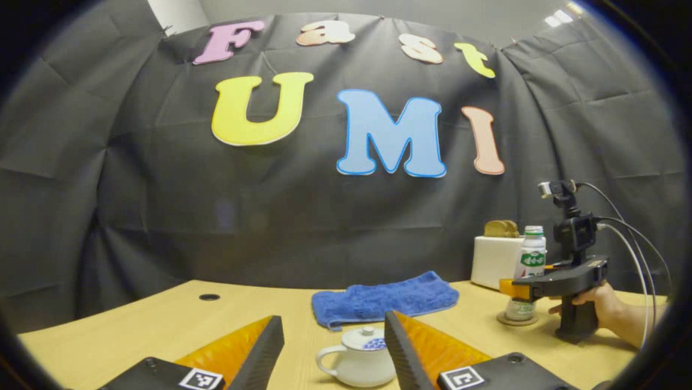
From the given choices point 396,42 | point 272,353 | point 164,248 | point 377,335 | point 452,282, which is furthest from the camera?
point 396,42

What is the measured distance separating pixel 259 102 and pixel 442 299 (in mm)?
844

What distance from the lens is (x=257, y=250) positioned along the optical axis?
0.672 metres

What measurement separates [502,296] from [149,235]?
1.087 metres

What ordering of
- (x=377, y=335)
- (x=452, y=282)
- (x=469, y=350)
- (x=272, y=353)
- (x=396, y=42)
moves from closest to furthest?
(x=469, y=350), (x=272, y=353), (x=377, y=335), (x=452, y=282), (x=396, y=42)

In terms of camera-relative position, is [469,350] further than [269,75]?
No

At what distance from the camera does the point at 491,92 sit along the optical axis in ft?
2.709

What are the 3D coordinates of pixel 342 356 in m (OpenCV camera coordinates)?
(-0.002, 0.217, 0.227)

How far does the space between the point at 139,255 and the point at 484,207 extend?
120.7 cm

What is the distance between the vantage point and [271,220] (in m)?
0.683

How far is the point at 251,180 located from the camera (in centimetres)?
68.2

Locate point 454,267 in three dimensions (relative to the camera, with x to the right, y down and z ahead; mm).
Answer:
(368, 270, 722)

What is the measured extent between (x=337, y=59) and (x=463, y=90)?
0.511 meters

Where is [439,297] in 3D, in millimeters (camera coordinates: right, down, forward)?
(227, 273, 499)

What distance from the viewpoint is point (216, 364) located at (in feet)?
0.217

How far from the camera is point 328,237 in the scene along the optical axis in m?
0.697

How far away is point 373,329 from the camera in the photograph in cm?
24.2

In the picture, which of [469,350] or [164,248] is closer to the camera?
[469,350]

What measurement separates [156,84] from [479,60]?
1.437 meters

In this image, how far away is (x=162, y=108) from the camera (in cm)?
63.8

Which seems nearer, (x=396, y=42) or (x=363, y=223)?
(x=363, y=223)

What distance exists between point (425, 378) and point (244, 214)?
69.4cm

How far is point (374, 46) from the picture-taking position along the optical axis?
31.39 inches
